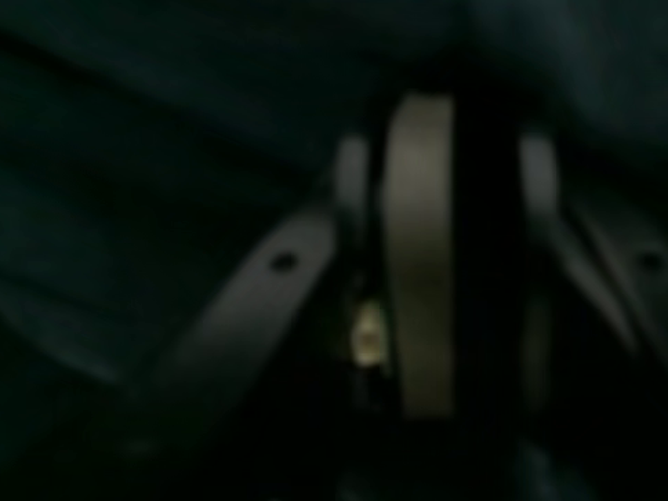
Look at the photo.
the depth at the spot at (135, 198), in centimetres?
Roughly 13.6 centimetres from the viewpoint.

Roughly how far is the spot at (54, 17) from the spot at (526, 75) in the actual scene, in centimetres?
The distance is about 7.8 centimetres.

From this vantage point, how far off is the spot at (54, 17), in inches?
Maybe 5.1 inches.

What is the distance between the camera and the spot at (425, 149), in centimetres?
Roughly 9.4 centimetres.

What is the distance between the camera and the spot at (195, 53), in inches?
The spot at (195, 53) sits about 4.8 inches away.

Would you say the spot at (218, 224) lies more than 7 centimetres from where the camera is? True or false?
True.

